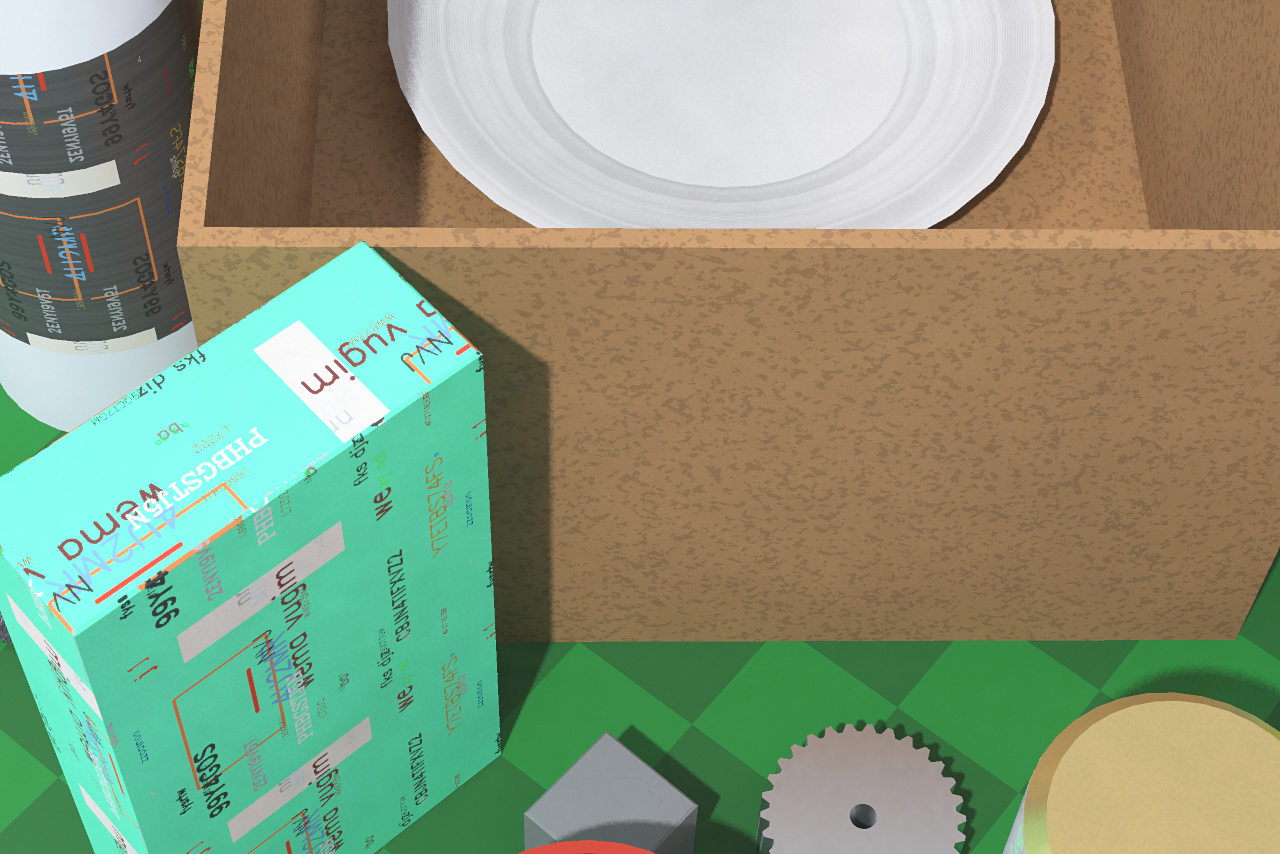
How far into the scene is the point at (221, 408), counting from the camera?

46.9 cm

Tell me how far into the scene the point at (615, 171) sits, measured from the camera.

72.5 cm

How far is it from the point at (837, 754) over to the point at (221, 408)?

20.9 cm

How far away does the point at (1001, 781) sit from the point where this was shot?

62.7 cm

Of the point at (305, 201) and the point at (1063, 422), which is a longer way from the camera?

The point at (305, 201)

What distance separates the point at (837, 754) from the camera?

60.8 cm

Where along the depth axis is the point at (1227, 606), counting from the camera?

63.7 cm

what is distance between the point at (1063, 422) and the point at (615, 171)

20.7 cm

